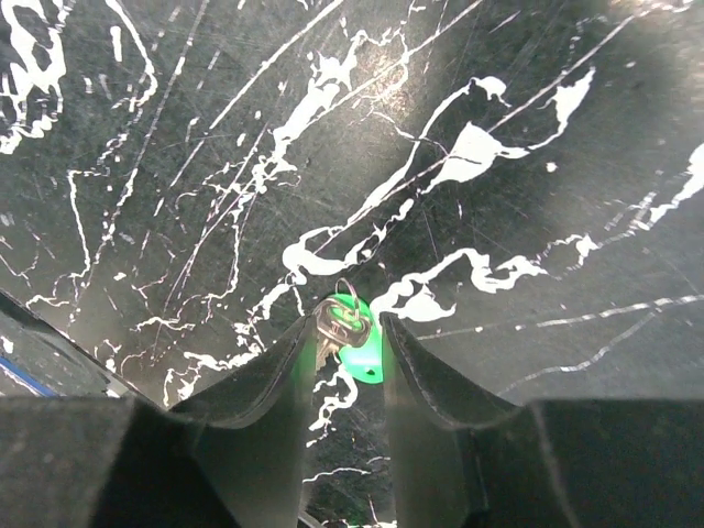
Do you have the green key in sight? yes
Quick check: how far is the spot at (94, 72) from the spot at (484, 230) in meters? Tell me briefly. About 0.149 m.
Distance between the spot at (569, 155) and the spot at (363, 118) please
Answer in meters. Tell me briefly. Looks like 0.060 m.
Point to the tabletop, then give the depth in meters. (528, 165), 0.125 m
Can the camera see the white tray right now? no
